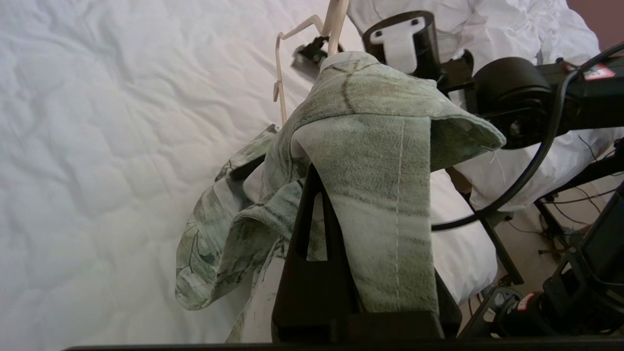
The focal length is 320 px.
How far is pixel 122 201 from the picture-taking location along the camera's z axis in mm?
432

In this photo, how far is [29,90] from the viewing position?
436 millimetres

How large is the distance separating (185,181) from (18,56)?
0.294 metres

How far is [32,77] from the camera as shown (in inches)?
17.53

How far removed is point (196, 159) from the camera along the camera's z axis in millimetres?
493

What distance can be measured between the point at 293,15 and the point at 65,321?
665 millimetres

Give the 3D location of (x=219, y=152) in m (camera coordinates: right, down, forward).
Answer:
(-0.152, -0.043, 0.511)

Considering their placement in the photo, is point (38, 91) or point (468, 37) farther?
point (468, 37)

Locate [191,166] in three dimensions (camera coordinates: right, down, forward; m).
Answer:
(-0.188, -0.019, 0.484)

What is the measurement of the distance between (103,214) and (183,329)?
7.29 inches

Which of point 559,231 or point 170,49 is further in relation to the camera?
point 559,231

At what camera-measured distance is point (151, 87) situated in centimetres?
51.1

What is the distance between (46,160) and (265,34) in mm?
451

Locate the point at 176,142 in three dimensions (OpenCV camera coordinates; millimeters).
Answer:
(-214, -58, 492)

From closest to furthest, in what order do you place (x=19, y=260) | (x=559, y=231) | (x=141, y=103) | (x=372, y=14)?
1. (x=19, y=260)
2. (x=141, y=103)
3. (x=372, y=14)
4. (x=559, y=231)

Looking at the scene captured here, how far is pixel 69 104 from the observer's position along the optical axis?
450 millimetres

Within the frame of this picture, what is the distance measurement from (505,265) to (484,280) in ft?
3.126

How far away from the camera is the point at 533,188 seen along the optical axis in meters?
1.052

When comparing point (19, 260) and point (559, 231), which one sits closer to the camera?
point (19, 260)

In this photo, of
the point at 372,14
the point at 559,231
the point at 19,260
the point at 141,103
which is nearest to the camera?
the point at 19,260

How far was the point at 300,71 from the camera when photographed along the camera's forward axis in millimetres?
668

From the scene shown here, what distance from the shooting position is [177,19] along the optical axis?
0.597m

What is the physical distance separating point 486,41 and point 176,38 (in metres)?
0.914
